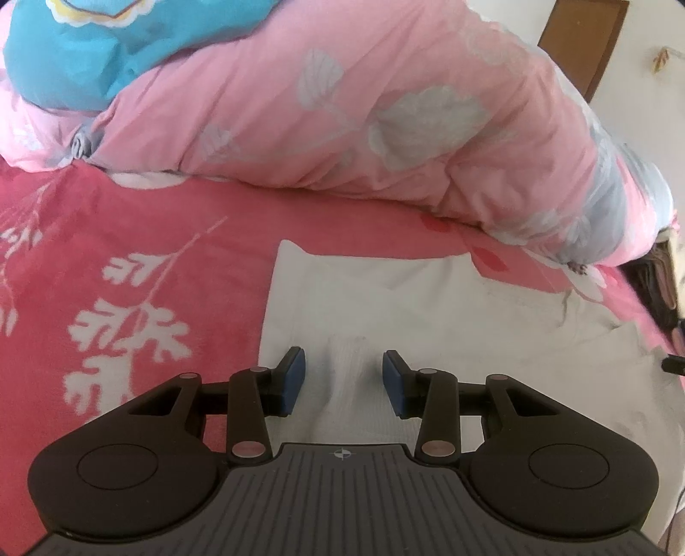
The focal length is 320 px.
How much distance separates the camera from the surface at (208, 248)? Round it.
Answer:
About 0.21 m
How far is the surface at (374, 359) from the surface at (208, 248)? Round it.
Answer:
About 0.14 m
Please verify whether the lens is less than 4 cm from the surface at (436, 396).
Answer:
No
